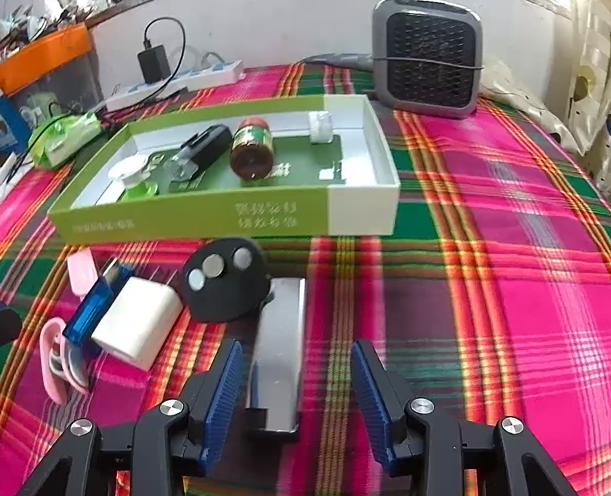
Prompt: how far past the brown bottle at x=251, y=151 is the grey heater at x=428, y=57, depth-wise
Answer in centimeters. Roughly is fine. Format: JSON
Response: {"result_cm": 5}

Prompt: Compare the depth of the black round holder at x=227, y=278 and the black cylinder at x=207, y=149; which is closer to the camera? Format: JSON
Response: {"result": "black round holder"}

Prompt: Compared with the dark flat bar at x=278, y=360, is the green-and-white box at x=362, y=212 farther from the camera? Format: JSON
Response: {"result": true}

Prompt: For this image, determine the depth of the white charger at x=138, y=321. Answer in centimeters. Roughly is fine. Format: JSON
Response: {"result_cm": 13}

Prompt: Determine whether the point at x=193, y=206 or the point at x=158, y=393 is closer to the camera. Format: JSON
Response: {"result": "point at x=158, y=393"}

